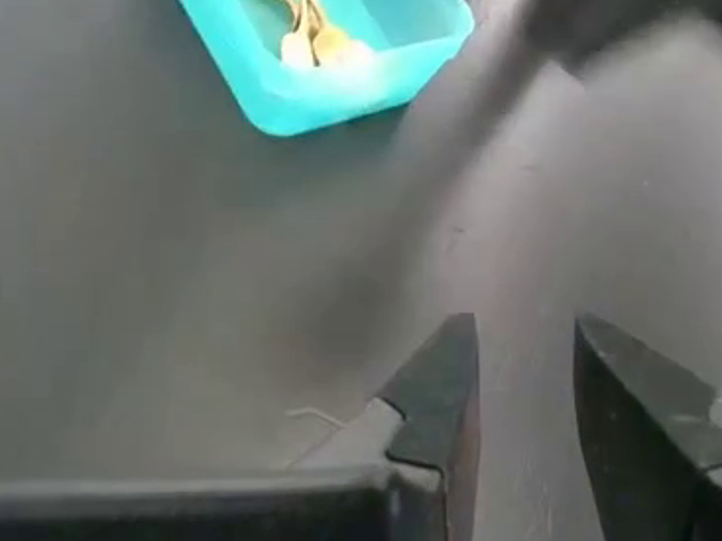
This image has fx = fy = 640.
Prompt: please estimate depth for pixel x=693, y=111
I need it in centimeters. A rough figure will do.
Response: 48 cm

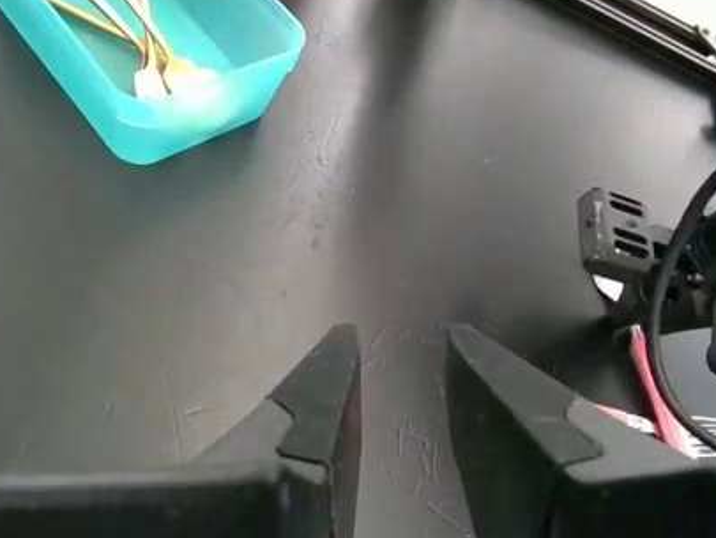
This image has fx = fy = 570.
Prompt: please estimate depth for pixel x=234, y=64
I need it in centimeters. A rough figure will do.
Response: 39 cm

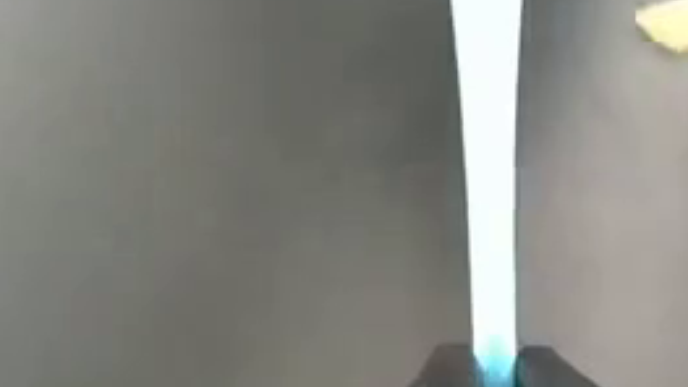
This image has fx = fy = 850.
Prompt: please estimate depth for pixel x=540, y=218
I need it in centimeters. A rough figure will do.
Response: 21 cm

